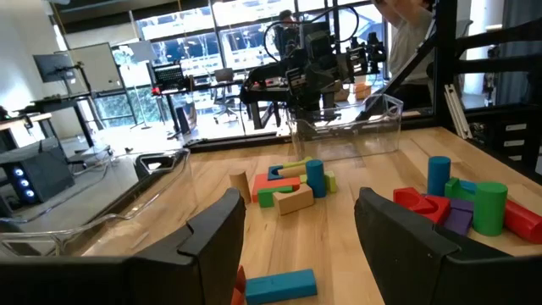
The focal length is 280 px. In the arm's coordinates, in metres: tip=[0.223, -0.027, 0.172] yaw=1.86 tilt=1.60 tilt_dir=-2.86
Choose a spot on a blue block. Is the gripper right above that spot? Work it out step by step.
Blue block: at (292, 285)
Where the gripper would land: below the image
Offset right in the image: about -0.016 m
Offset up in the image: about 0.123 m
Image right, in the arm's axes = (cos(yaw), sin(yaw)) = (cos(1.86), sin(1.86)) = (-0.285, 0.958)
Image up, in the arm's axes = (-sin(yaw), cos(yaw)) = (-0.958, -0.285)
Move = offset right * image right + offset up * image up = -0.016 * (-0.285, 0.958) + 0.123 * (-0.958, -0.285) = (-0.113, -0.050) m
New position = tip + move = (0.223, -0.027) + (-0.113, -0.050) = (0.110, -0.077) m
Distance to move = sqrt((-0.113)^2 + (-0.050)^2) = 0.124 m
Lined up (within 0.02 m)? 0.124 >= 0.02, so no
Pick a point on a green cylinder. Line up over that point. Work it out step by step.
Green cylinder: at (492, 191)
Where the gripper would land: below the image
Offset right in the image: about 0.216 m
Offset up in the image: about 0.177 m
Image right, in the arm's axes = (cos(yaw), sin(yaw)) = (cos(1.86), sin(1.86)) = (-0.285, 0.958)
Image up, in the arm's axes = (-sin(yaw), cos(yaw)) = (-0.958, -0.285)
Move = offset right * image right + offset up * image up = 0.216 * (-0.285, 0.958) + 0.177 * (-0.958, -0.285) = (-0.231, 0.156) m
New position = tip + move = (0.223, -0.027) + (-0.231, 0.156) = (-0.008, 0.129) m
Distance to move = sqrt((-0.231)^2 + 0.156^2) = 0.279 m
Lined up to begin with (within 0.02 m)? 0.279 >= 0.02, so no
